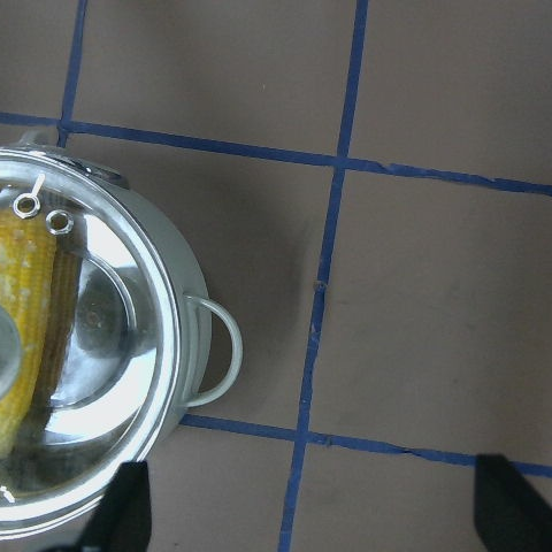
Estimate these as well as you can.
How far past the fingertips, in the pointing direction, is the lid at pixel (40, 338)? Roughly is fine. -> 9 in
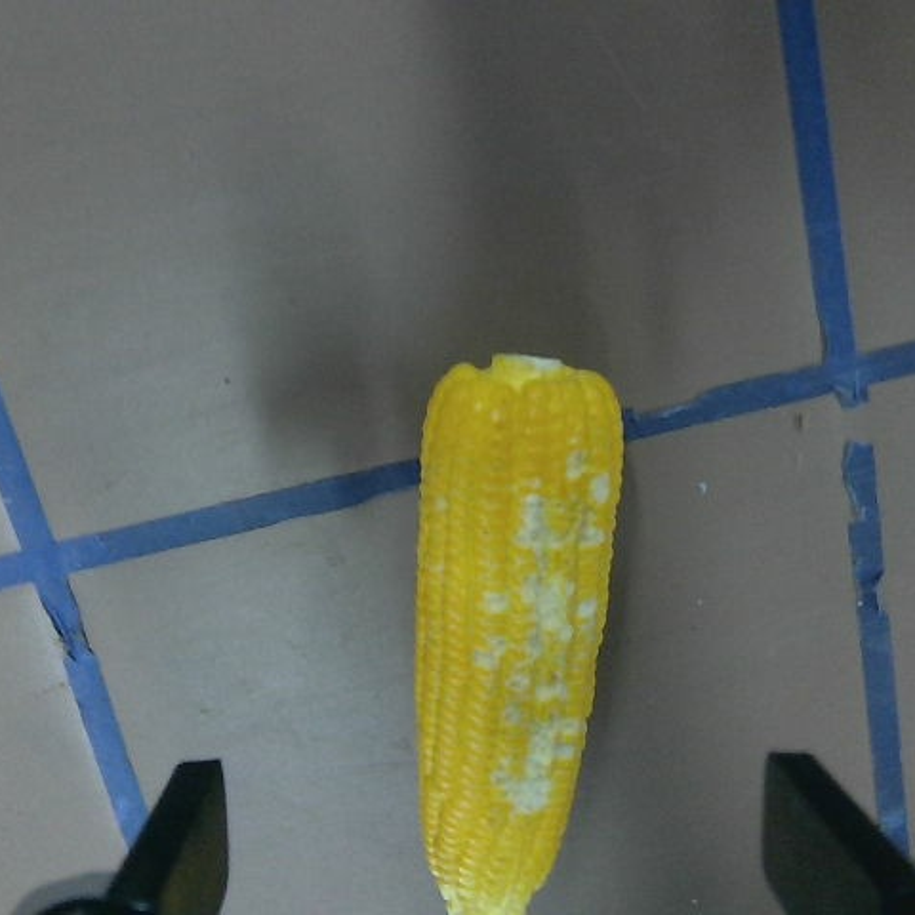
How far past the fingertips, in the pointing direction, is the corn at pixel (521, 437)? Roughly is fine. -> 2 in
